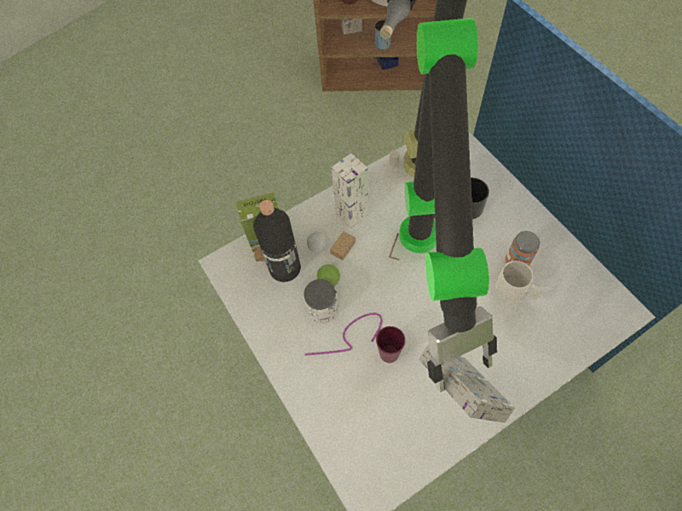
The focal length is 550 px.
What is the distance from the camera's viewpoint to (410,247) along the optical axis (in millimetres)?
1497

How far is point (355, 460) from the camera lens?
1.273 metres

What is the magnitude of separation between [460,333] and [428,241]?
522 millimetres

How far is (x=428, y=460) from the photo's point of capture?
1266mm

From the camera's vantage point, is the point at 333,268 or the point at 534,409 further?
the point at 534,409

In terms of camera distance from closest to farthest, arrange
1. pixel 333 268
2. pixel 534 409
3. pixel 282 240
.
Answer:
pixel 282 240
pixel 333 268
pixel 534 409

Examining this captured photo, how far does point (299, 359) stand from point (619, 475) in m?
1.265

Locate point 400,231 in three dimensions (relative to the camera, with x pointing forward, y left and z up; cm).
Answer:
(151.4, -16.2, 6.7)

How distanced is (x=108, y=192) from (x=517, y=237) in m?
1.914

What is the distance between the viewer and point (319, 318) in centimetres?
139.6

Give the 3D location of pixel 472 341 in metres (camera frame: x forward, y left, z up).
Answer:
(1.027, -0.245, -0.159)

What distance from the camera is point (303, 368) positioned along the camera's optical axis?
1.380m

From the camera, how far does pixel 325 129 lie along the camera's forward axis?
265.7cm

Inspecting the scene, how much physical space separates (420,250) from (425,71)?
2.006ft

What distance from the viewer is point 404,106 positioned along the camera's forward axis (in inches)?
106.47

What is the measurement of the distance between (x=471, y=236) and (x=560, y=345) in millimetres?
602

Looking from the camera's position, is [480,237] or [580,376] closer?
[480,237]

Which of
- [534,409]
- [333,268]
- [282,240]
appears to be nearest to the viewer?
[282,240]

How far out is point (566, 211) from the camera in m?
1.693

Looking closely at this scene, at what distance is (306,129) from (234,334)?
1069 mm

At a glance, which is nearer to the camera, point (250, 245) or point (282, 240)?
point (282, 240)

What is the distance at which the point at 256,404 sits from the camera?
2.057 m

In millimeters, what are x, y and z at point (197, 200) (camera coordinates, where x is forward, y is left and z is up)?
(2498, 649, 248)
